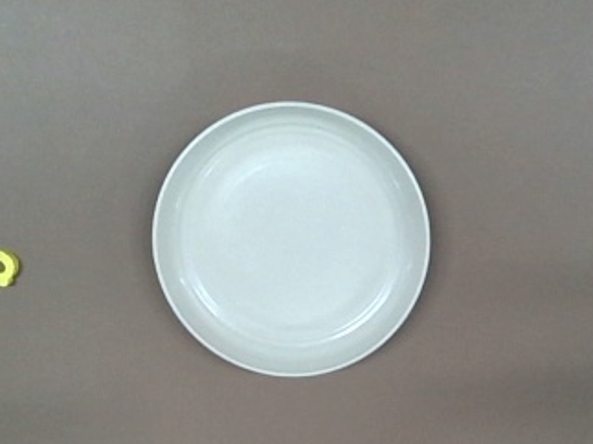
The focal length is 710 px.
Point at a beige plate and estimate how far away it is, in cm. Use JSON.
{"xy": [290, 239], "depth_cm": 52.8}
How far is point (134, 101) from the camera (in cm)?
50.6
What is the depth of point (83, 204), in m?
0.526
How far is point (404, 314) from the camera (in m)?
0.522
